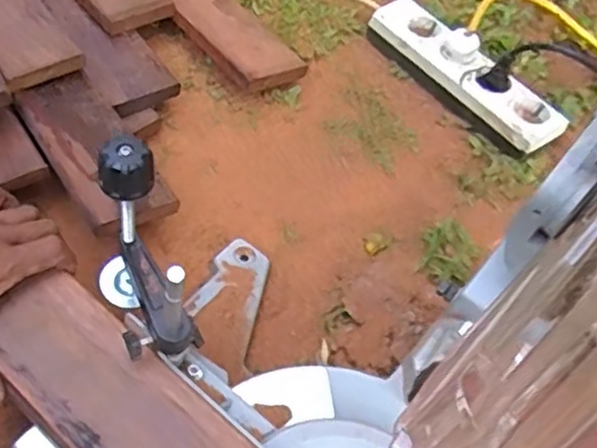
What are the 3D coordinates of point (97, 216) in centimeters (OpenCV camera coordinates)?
(-18.1, -0.7, 58.6)

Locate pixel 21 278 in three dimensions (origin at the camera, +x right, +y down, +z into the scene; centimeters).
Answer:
(-20.1, 4.0, 46.3)

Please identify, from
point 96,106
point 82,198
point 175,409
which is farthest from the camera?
point 96,106

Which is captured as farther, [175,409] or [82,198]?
[82,198]

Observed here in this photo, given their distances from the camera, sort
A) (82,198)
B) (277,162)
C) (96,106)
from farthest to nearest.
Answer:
1. (277,162)
2. (96,106)
3. (82,198)

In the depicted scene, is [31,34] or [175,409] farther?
[31,34]

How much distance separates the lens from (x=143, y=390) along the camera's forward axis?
0.459 meters

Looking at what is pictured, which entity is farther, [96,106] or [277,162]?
[277,162]

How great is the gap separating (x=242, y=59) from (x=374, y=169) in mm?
188

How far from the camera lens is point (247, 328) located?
60.9 centimetres

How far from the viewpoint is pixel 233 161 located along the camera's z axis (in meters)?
0.739

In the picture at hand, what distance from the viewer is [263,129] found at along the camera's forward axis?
773 mm

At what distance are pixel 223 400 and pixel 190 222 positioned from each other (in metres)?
0.228

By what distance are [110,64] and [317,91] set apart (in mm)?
243

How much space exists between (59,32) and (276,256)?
1.040 feet

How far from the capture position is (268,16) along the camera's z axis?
0.863 meters

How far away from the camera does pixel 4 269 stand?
45.2 cm

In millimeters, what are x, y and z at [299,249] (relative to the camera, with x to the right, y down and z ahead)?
(-4, 25, 693)

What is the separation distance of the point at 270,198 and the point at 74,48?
0.255m

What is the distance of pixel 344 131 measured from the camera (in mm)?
787

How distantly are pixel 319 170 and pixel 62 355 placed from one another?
38.5cm

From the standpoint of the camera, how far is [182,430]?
0.449 m

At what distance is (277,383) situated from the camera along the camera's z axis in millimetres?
526
